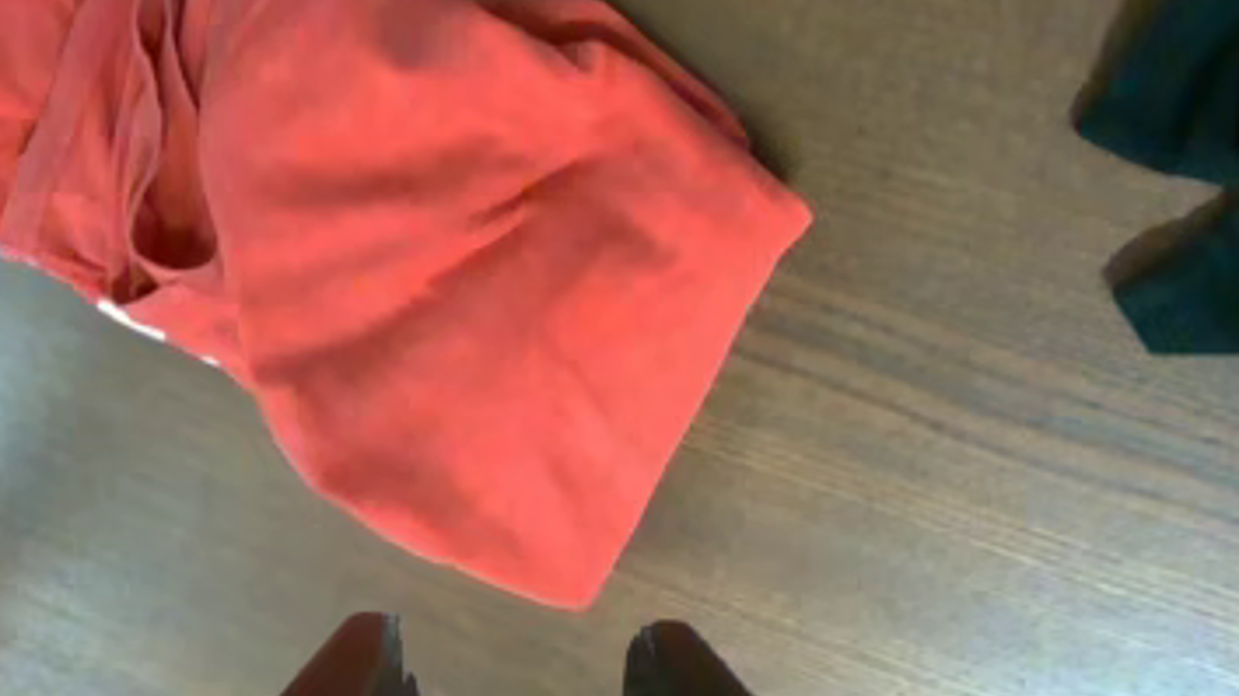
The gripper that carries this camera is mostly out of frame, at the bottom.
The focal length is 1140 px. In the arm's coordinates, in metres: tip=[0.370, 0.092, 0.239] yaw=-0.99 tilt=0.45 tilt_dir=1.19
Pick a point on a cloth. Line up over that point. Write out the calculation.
Cloth: pixel (57, 36)
Where the gripper would land: (729, 338)
Gap right in the picture ≈ -0.211 m
Gap up in the picture ≈ 0.087 m
Picture right, in the arm's axes = (cos(yaw), sin(yaw)) = (cos(-0.99), sin(-0.99)) = (0.549, -0.836)
Picture up, in the arm's axes = (-sin(yaw), cos(yaw)) = (0.836, 0.549)
Move = gap right · picture right + gap up · picture up = -0.211 · (0.549, -0.836) + 0.087 · (0.836, 0.549) = (-0.043, 0.224) m
New position = tip + move = (0.370, 0.092) + (-0.043, 0.224) = (0.327, 0.316) m
Distance to move = √((-0.043)² + 0.224²) = 0.228 m
Lined up already (within 0.02 m)? 0.228 ≥ 0.02, so no
